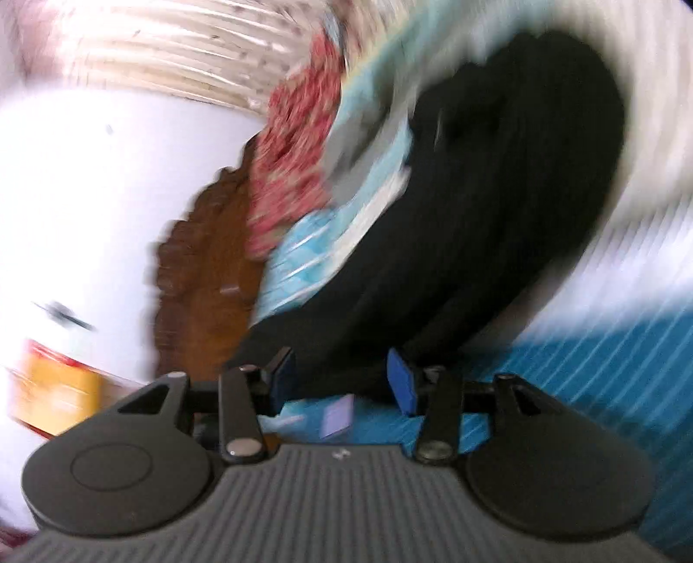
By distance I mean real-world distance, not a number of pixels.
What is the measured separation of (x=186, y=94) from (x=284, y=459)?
176.8 cm

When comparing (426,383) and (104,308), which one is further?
(104,308)

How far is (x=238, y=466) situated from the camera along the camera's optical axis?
0.162 feet

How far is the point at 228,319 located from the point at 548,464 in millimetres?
1079

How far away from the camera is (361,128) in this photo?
711mm

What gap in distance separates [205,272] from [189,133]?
0.73 meters

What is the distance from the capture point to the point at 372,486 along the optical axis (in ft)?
0.15

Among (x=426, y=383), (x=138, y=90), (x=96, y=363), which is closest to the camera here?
(x=426, y=383)

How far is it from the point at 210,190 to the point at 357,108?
0.76 m

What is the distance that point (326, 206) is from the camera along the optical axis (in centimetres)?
91.4

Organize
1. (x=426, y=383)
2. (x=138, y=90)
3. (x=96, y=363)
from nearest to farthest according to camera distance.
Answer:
(x=426, y=383), (x=96, y=363), (x=138, y=90)

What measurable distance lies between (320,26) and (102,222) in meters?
1.23

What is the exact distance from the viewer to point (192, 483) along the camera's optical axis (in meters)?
0.04

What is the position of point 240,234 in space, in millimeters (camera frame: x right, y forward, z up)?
(-400, 1172, 179)

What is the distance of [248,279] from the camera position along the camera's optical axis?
112.7cm

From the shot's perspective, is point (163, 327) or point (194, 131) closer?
point (163, 327)

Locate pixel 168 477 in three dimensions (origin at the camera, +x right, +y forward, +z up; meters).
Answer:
(-0.030, 0.041, -0.033)

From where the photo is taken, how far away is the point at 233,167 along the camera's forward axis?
50.97 inches

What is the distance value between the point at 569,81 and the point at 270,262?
109.0cm

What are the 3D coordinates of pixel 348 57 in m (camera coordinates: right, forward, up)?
(0.009, 0.765, 0.637)

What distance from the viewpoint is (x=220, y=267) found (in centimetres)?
111.1

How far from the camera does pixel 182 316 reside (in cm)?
102.2
